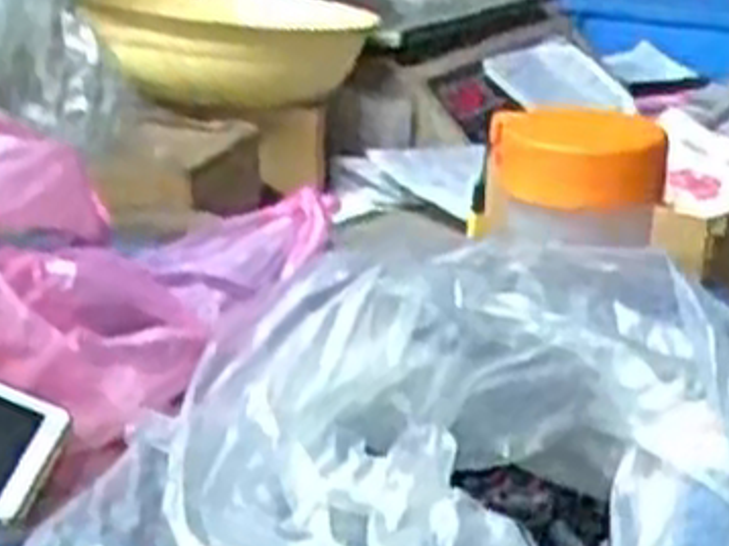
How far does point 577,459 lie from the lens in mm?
489

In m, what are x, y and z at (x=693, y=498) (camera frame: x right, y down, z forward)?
(0.092, 0.063, 0.420)

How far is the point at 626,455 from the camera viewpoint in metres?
0.461

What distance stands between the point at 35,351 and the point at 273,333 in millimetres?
165

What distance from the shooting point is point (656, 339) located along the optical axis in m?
0.475

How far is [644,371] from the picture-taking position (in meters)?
0.453

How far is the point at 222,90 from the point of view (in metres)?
0.921

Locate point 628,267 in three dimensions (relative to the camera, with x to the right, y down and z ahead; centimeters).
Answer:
(7.8, -0.2, 44.7)

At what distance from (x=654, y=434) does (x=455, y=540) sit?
0.318 ft

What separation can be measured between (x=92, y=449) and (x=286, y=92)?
399 mm

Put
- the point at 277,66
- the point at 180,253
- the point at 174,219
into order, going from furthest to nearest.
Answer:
the point at 277,66 → the point at 174,219 → the point at 180,253

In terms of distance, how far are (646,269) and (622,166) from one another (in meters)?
0.174

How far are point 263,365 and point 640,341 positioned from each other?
0.398 ft

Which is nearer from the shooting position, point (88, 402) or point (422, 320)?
point (422, 320)

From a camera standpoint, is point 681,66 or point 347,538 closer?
point 347,538

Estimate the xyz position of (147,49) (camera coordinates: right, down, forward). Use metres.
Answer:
(-0.126, -0.129, 0.899)

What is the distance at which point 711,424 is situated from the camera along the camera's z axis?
0.434 meters

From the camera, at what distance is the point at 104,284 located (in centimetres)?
61.2

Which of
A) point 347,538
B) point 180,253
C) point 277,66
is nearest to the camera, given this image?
point 347,538

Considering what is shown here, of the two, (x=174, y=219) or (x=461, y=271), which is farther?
(x=174, y=219)

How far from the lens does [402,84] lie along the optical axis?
1034 mm

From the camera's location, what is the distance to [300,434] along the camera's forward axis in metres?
0.423

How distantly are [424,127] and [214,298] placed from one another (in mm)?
438
